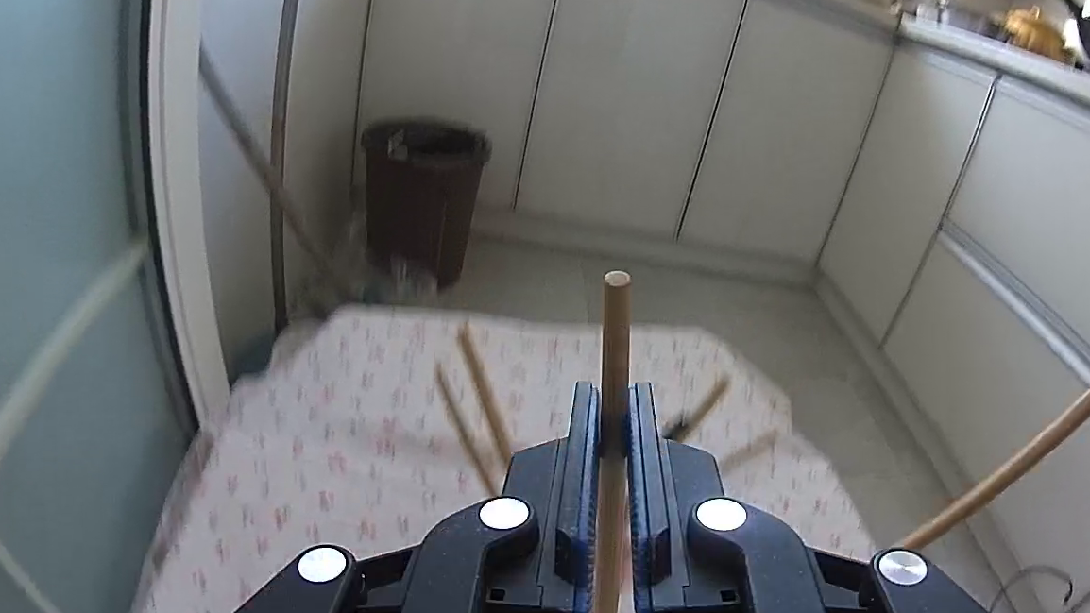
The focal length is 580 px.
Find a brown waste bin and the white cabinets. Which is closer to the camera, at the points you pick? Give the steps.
Brown waste bin: at (422, 198), depth ~ 101.8 cm
White cabinets: at (627, 94), depth ~ 124.9 cm
Compare the depths: 101.8 < 124.9
Closer to the camera: brown waste bin
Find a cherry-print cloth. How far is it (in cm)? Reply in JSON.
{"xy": [315, 455], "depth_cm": 43.4}
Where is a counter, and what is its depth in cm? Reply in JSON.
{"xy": [1083, 86], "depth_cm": 66.8}
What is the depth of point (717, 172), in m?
1.36
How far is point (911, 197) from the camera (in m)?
1.14
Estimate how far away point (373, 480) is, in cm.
43.2
